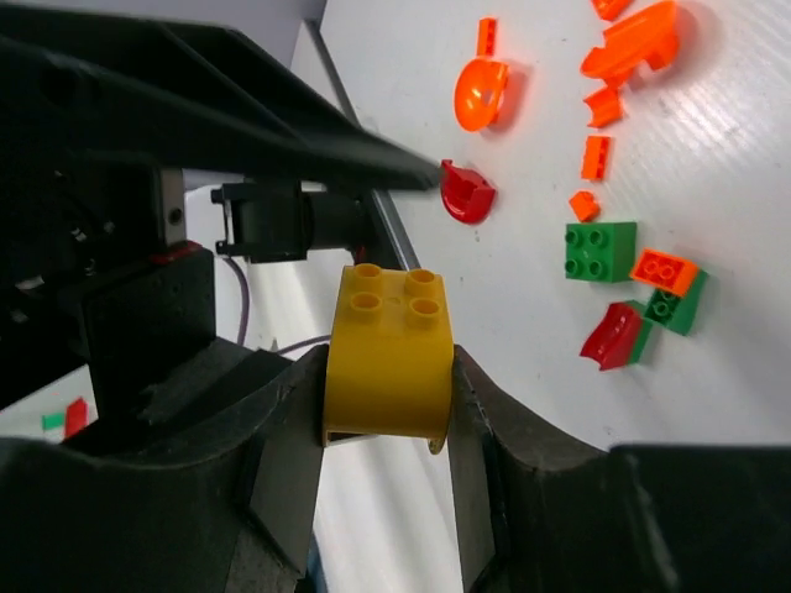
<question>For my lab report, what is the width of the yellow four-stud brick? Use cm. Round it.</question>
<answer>3 cm.</answer>
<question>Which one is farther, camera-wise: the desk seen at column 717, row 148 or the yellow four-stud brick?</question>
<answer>The desk.</answer>
